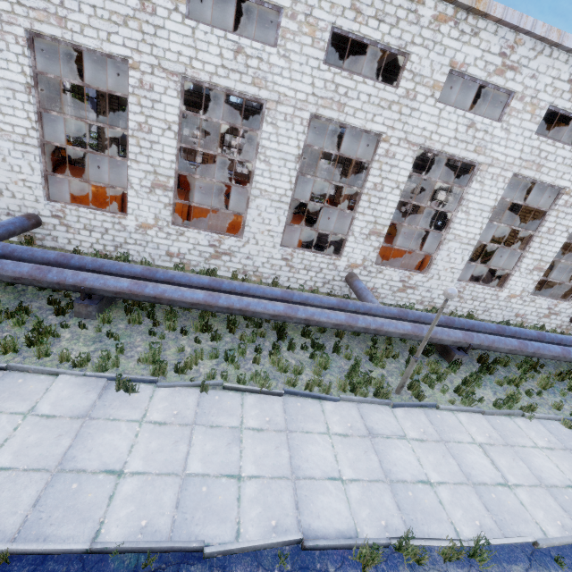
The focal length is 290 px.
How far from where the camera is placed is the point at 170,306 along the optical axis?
28.6ft

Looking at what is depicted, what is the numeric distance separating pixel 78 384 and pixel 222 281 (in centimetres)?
455

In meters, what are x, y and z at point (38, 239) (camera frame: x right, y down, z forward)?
(-9.67, -1.84, 11.20)

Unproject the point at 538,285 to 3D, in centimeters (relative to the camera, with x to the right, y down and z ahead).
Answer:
(1986, -4, 2250)

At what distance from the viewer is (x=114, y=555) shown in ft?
12.8

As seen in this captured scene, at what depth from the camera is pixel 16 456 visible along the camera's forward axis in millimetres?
4691

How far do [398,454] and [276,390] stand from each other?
3.09 m

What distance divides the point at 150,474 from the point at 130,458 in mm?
474

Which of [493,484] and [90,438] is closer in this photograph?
[90,438]

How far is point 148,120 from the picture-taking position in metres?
9.88

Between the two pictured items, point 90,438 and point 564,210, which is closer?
point 90,438

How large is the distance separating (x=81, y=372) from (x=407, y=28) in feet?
45.7

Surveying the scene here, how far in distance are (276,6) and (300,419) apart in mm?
12177

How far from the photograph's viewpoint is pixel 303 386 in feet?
25.2

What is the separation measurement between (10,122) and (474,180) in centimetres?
1729

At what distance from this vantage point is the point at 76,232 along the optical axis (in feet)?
36.9

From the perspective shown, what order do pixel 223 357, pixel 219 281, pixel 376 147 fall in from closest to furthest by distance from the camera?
pixel 223 357, pixel 219 281, pixel 376 147

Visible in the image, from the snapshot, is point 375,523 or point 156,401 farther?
point 156,401

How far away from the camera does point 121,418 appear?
224 inches

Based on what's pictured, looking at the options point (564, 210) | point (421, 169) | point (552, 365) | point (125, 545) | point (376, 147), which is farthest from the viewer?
point (421, 169)

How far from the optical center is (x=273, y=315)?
8648 millimetres

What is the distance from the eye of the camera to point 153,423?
575 cm

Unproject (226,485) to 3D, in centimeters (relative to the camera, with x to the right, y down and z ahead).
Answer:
(-105, 351, 503)
